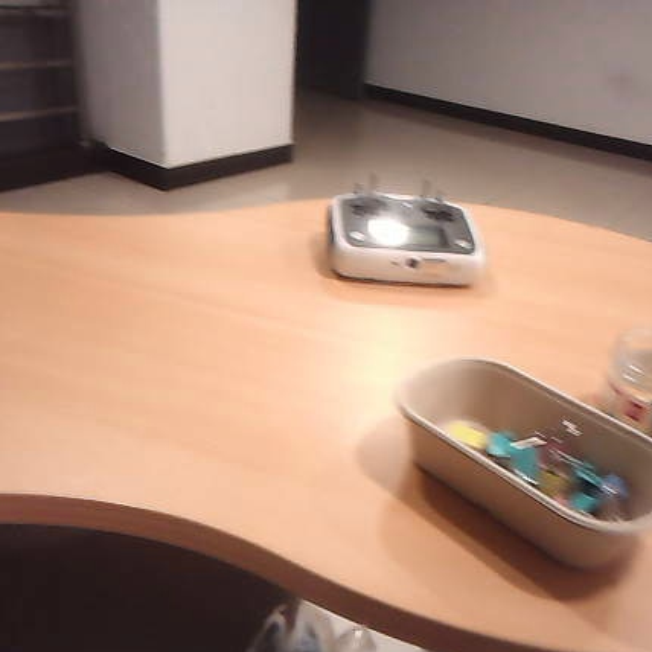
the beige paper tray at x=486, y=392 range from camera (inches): 20.4
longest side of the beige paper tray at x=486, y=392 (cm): 18.2
